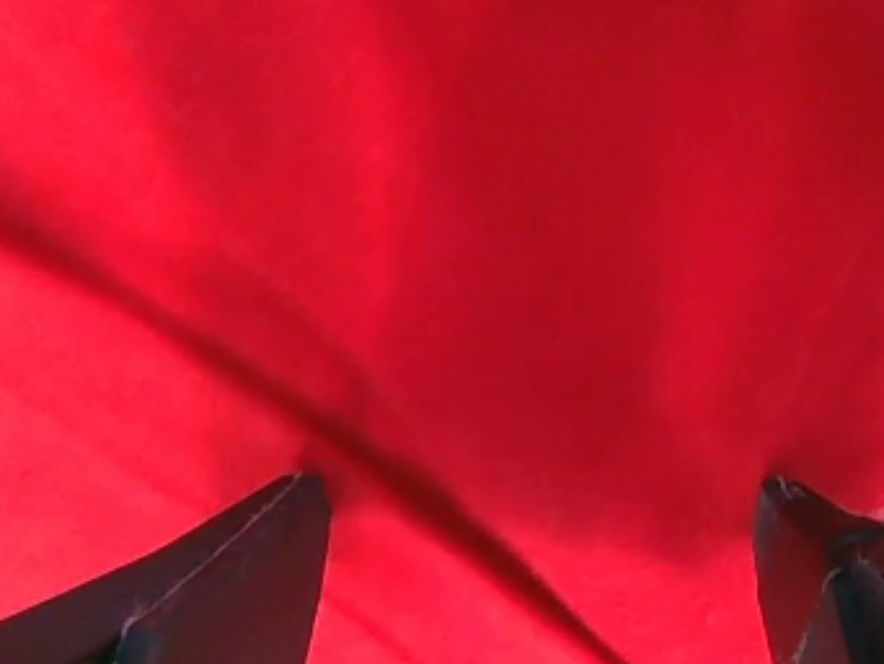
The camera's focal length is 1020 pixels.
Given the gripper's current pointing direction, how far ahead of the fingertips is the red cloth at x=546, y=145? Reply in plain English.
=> Moving straight along its axis, the tool tip reaches the level of the red cloth at x=546, y=145 after 20mm.
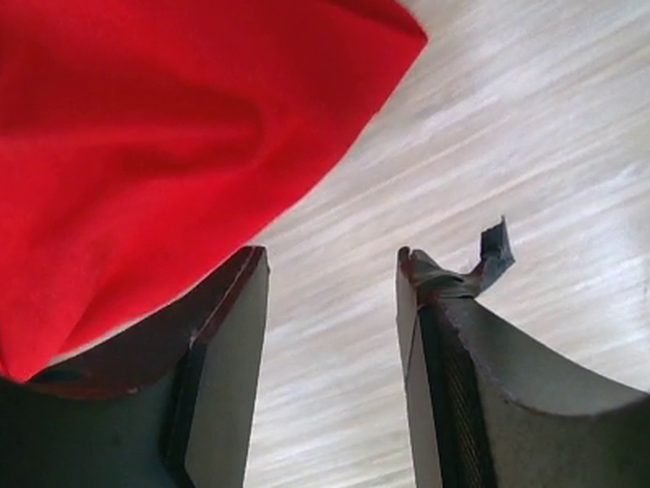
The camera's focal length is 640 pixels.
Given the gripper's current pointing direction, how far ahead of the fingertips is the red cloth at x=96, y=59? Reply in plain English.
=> Moving straight along its axis, the tool tip reaches the level of the red cloth at x=96, y=59 after 56mm.
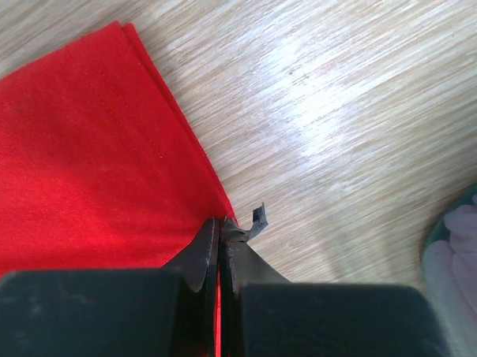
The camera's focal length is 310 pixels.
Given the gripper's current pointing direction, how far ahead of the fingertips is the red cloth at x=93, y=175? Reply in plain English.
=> Moving straight along its axis, the tool tip reaches the level of the red cloth at x=93, y=175 after 8mm.
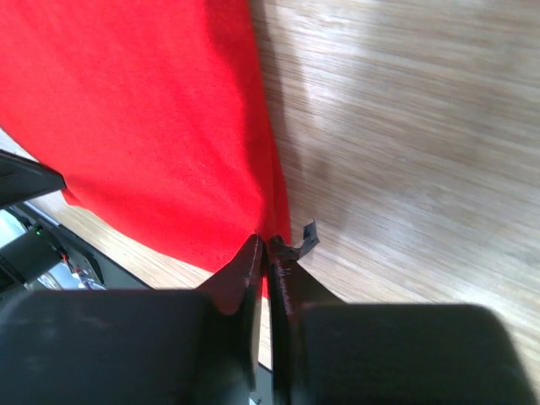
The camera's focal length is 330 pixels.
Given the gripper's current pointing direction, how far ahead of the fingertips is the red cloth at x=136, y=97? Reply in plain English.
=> Moving straight along its axis, the tool tip reaches the level of the red cloth at x=136, y=97 after 63mm.
